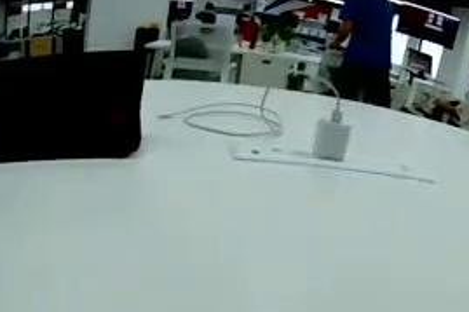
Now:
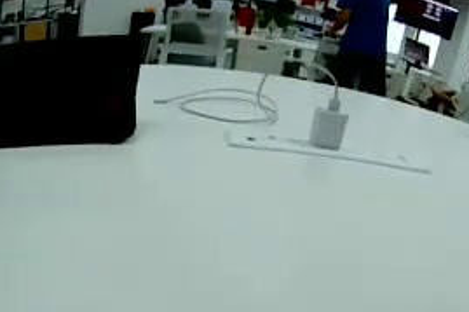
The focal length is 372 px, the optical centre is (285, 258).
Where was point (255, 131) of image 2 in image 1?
[259, 144]
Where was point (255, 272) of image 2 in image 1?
[259, 282]
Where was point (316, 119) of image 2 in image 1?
[319, 131]
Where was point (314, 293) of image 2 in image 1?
[318, 302]
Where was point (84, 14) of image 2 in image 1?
[89, 30]
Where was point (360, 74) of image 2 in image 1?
[364, 86]
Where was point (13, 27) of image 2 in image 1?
[18, 42]
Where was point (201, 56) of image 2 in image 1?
[205, 71]
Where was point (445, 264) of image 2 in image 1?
[449, 271]
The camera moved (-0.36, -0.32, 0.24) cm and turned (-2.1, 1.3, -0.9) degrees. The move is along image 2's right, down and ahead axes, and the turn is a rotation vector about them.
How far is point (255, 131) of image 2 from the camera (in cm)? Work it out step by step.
Match in image 1: (259, 144)
Lens distortion: too large to triangulate
Estimated depth ≈ 48.6 cm
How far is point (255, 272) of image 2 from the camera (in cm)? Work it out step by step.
Match in image 1: (259, 282)
Lens distortion: small
Corrected for the turn = (259, 282) rotated by (2.1, -1.3, 0.9) degrees = (250, 268)
Parallax in x = 250 - 255 = -5 px, too small to triangulate
Estimated depth ≈ 24.7 cm
